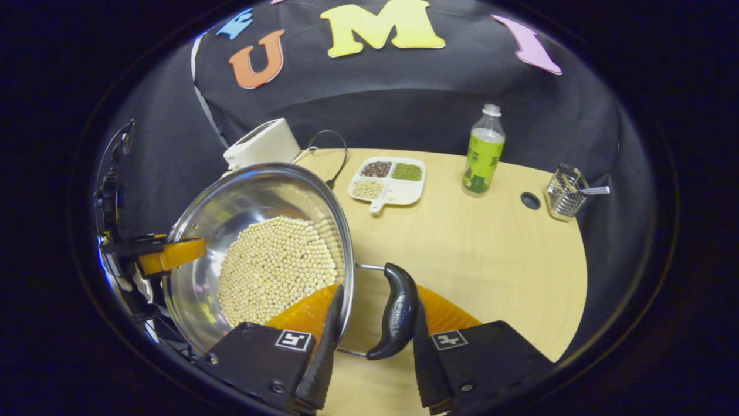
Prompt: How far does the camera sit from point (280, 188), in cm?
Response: Looks like 20.9 cm.

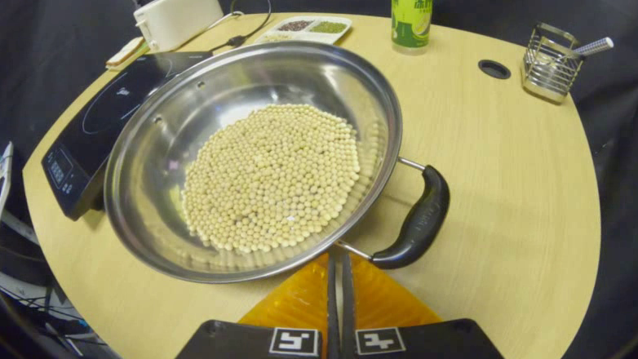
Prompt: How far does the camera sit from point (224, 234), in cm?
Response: Looks like 20.5 cm.

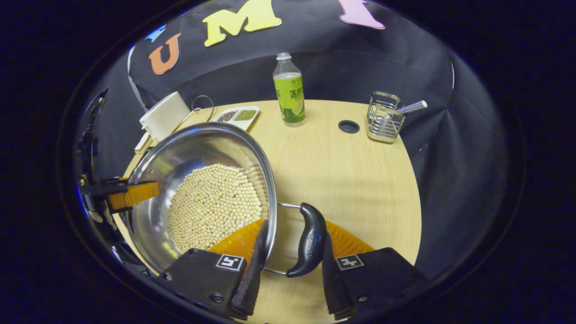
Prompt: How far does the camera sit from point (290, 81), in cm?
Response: Looks like 25.4 cm.

